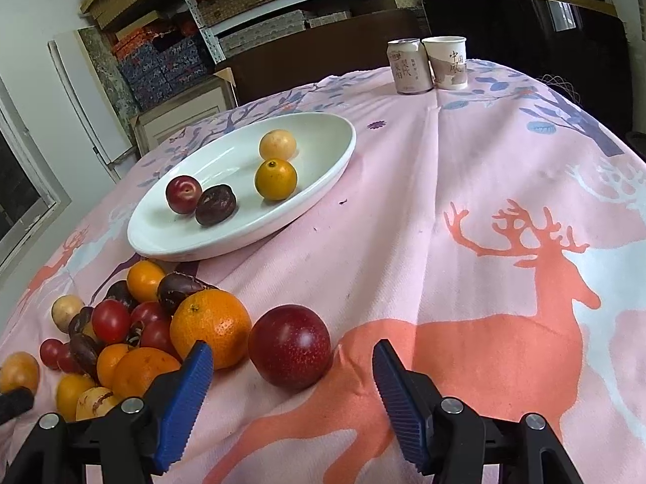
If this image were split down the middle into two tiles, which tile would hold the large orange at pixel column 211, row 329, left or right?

left

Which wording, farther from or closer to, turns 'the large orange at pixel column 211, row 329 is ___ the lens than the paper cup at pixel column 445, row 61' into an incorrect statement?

farther from

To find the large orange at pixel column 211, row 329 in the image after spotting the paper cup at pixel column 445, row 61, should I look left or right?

left

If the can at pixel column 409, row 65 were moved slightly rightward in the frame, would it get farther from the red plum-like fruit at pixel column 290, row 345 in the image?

yes

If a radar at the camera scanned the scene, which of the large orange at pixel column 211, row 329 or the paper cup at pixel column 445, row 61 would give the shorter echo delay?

the large orange

